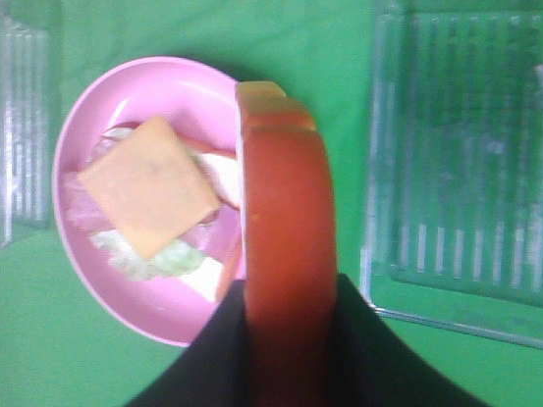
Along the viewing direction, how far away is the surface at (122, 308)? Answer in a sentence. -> The camera is separated from the surface at (122, 308) by 38.0 centimetres.
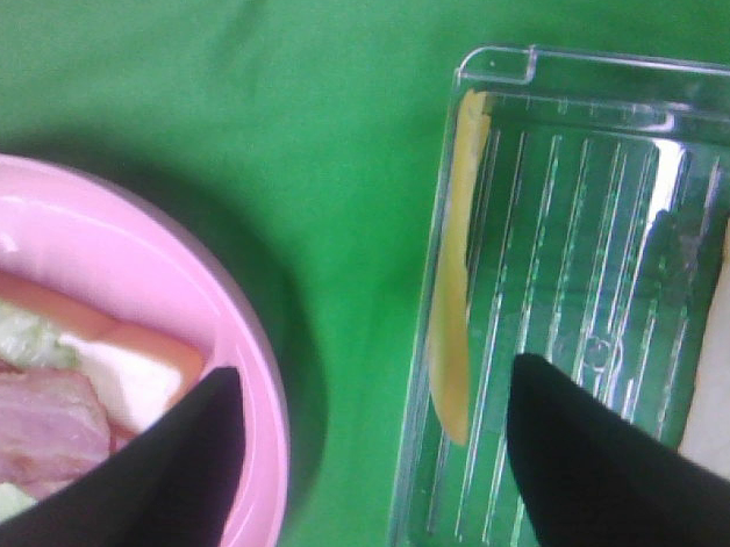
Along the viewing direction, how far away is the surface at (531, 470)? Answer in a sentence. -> The camera is separated from the surface at (531, 470) by 10.7 centimetres.
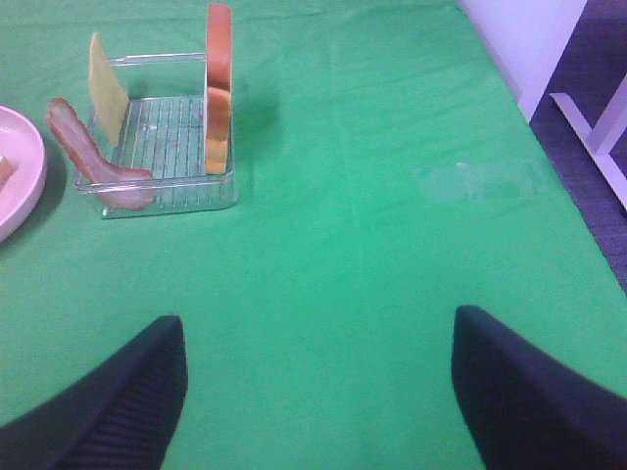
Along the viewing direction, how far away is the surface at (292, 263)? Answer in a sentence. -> The camera is separated from the surface at (292, 263) by 41.1 centimetres.
